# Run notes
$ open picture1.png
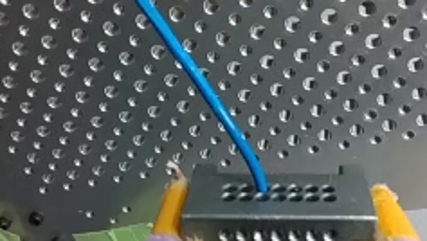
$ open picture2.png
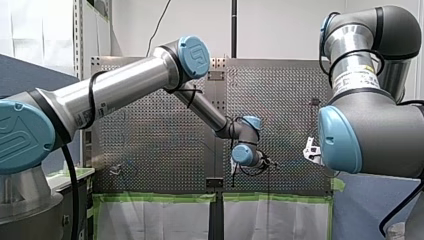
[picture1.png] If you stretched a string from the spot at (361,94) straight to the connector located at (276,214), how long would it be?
The connector located at (276,214) lies at a distance from the spot at (361,94) of about 20.7 centimeters.
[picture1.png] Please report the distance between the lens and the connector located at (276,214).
The estimated depth of the connector located at (276,214) from the camera is 12.1 centimeters.
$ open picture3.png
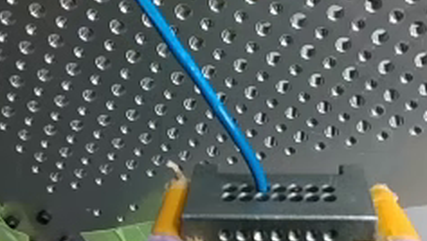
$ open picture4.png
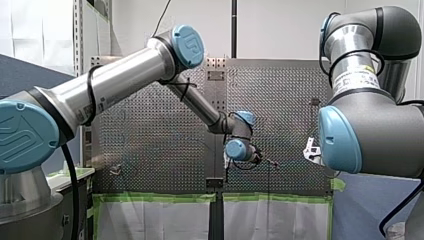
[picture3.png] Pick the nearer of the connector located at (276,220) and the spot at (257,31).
Between the connector located at (276,220) and the spot at (257,31), the one closer to the camera is the connector located at (276,220).
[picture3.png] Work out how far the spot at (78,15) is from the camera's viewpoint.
The camera sees the spot at (78,15) at a depth of 31.3 centimeters.
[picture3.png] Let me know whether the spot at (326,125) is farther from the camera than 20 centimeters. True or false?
true
